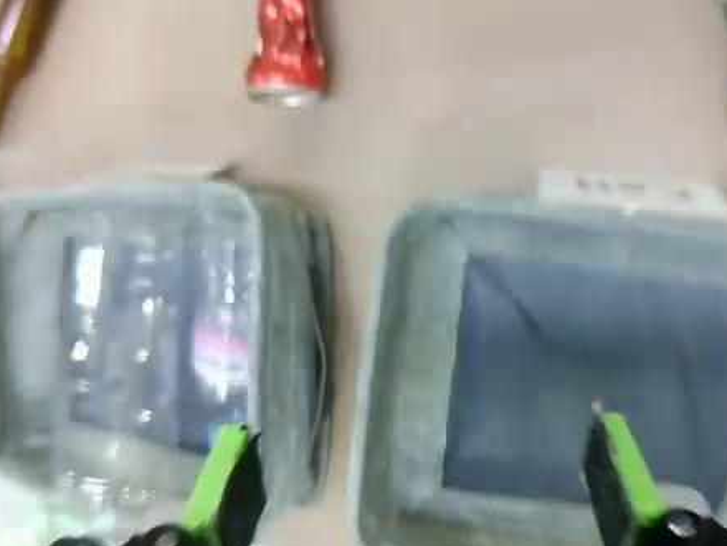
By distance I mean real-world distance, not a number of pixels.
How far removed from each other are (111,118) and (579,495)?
467mm

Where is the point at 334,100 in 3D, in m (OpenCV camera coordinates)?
(-0.021, -0.120, 0.406)

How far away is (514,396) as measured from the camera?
37.5cm

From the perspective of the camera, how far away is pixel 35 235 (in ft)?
1.55

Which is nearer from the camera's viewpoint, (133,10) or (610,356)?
(610,356)

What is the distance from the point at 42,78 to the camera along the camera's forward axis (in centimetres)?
49.5

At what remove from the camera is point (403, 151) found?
39.3 centimetres

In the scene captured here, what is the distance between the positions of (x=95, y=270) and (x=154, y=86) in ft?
0.53

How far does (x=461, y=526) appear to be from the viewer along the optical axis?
0.39m

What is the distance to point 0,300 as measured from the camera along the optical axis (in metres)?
0.46

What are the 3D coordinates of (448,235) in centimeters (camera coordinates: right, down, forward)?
(5.3, -2.3, 37.2)

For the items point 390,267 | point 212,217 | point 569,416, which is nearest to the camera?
point 390,267

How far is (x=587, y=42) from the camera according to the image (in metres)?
0.35

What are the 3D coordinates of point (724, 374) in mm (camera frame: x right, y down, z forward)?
(229, 65, 330)

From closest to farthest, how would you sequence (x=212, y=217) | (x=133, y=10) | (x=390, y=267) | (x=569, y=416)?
1. (x=390, y=267)
2. (x=569, y=416)
3. (x=212, y=217)
4. (x=133, y=10)

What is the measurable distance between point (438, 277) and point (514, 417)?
0.345ft

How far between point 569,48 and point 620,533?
1.081ft

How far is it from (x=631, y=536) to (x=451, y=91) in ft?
1.09

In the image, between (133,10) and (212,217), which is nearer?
(212,217)

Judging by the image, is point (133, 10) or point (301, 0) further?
point (133, 10)

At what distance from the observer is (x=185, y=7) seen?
43.9cm

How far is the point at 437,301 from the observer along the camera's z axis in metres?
0.38

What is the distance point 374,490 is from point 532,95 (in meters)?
0.27
